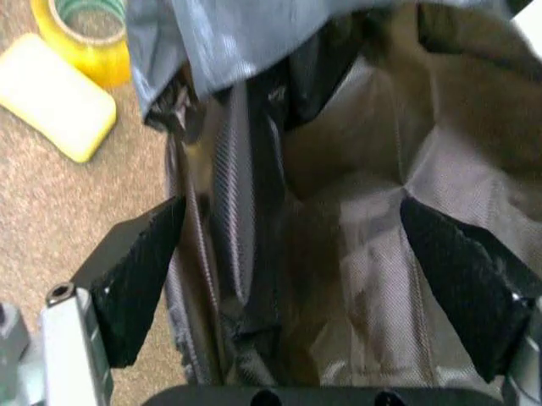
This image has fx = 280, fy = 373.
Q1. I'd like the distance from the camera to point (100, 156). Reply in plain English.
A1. Point (100, 156) lies at roughly 341 millimetres from the camera.

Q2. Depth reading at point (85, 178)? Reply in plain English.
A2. The depth of point (85, 178) is 328 millimetres.

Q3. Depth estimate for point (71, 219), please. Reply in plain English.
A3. In camera coordinates, point (71, 219) has a depth of 312 millimetres.

